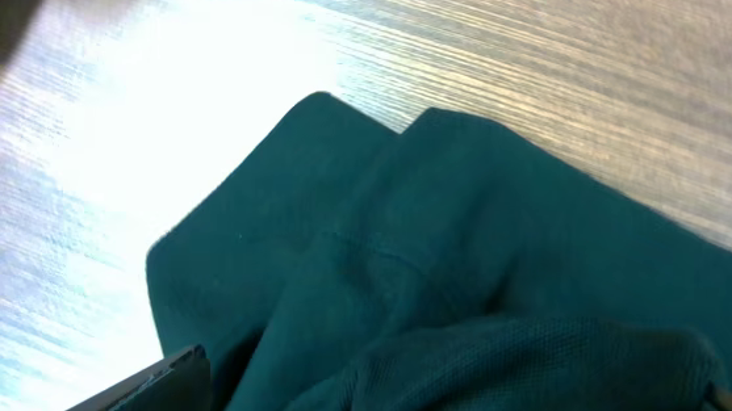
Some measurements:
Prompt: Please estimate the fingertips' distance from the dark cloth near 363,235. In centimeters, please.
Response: 8.8 centimeters

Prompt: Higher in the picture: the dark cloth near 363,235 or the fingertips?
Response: the dark cloth near 363,235

